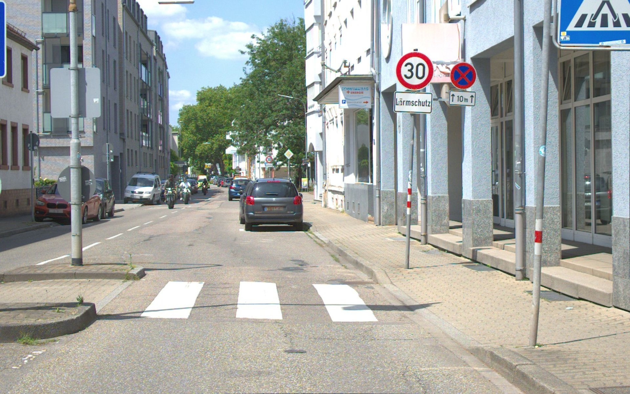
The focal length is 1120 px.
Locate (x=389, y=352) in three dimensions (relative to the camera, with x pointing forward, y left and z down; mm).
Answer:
(9950, -675, 1401)

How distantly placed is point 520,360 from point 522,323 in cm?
291

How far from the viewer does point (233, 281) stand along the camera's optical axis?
53.6 feet

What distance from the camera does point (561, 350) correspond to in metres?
9.24

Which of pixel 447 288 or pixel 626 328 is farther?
pixel 447 288

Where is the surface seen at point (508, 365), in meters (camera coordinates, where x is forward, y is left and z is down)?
(8.76, -1.52, 1.34)

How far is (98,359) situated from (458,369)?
2.96 m

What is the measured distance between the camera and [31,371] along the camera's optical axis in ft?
28.5

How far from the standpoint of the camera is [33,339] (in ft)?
34.1

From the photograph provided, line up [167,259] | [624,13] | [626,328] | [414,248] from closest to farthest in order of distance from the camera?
[624,13] < [626,328] < [167,259] < [414,248]

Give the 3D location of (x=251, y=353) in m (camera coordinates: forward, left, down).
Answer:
(9.77, 0.54, 1.38)

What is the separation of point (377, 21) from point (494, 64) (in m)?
14.5

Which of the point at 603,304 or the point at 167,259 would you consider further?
the point at 167,259

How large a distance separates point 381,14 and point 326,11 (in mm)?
20367

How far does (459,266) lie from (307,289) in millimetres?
3439

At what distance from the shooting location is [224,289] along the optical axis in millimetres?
15256

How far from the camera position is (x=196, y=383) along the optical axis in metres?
8.41

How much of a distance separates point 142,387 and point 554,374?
3.06 meters

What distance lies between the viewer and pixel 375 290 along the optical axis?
1545cm

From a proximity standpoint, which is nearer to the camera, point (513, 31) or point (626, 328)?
point (626, 328)

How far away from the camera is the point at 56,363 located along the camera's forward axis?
9055mm

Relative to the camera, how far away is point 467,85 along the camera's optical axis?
672 inches

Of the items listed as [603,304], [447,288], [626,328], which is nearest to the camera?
[626,328]
